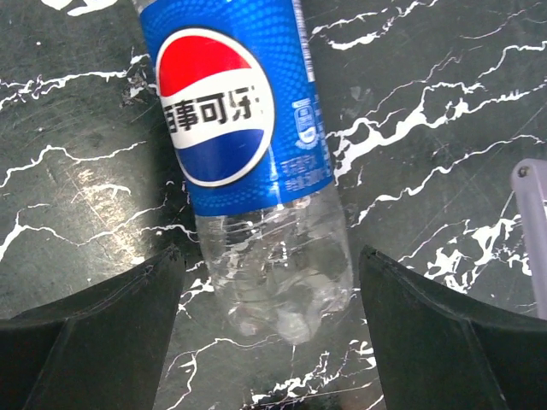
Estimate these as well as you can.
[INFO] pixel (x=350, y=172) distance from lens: 7.4 inches
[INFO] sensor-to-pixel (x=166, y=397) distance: 7.8 inches
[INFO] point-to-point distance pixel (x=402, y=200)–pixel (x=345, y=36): 3.8 inches
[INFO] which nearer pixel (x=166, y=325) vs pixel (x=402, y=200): pixel (x=166, y=325)
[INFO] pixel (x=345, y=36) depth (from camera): 6.7 inches
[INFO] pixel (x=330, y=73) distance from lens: 6.8 inches
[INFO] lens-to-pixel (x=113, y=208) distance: 6.5 inches
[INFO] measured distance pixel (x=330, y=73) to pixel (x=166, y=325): 5.5 inches
